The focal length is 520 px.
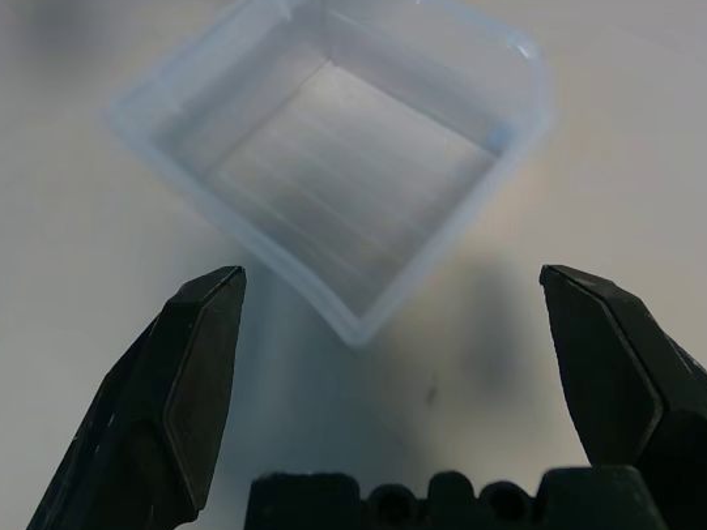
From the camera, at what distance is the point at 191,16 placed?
245mm

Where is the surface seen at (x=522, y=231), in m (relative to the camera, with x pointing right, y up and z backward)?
(0.057, 0.011, -0.173)

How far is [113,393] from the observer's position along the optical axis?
7.8 cm

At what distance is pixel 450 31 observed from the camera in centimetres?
20.8

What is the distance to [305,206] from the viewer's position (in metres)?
0.191

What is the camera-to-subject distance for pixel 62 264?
0.188 meters

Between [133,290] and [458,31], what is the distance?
16.2cm

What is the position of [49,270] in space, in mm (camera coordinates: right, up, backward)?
(-112, -2, -188)

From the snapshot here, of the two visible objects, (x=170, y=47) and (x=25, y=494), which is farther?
(x=170, y=47)

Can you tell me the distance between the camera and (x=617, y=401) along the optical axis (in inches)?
3.51

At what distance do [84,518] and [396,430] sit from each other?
99mm

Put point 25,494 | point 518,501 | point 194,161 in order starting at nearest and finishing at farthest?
point 518,501, point 25,494, point 194,161

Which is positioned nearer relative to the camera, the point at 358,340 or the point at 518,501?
the point at 518,501

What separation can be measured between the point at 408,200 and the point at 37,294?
0.138 metres

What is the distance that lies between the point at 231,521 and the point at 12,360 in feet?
0.312

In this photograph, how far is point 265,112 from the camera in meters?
0.212

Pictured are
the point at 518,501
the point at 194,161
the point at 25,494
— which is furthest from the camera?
the point at 194,161

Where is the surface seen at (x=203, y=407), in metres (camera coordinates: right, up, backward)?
(-0.026, -0.025, -0.091)

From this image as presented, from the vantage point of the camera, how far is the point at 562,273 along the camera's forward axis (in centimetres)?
11.5

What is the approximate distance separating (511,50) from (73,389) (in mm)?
206

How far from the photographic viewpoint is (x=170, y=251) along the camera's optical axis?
0.185 meters

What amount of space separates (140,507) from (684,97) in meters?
0.216
